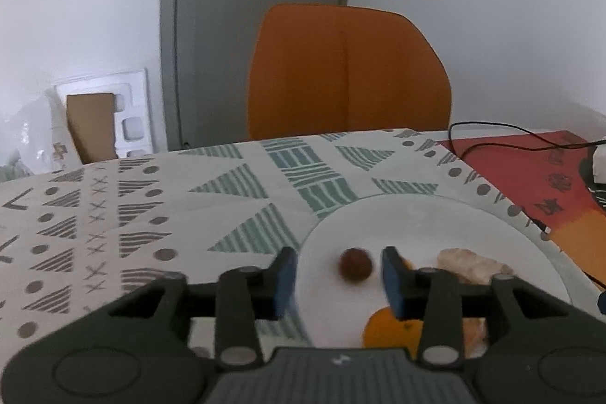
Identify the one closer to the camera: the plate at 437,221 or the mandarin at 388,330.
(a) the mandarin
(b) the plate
a
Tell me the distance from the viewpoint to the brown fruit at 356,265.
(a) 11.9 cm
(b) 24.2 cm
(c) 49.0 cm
b
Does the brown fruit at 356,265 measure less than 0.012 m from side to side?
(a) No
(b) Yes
a
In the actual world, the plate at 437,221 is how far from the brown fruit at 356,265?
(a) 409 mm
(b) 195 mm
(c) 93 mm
c
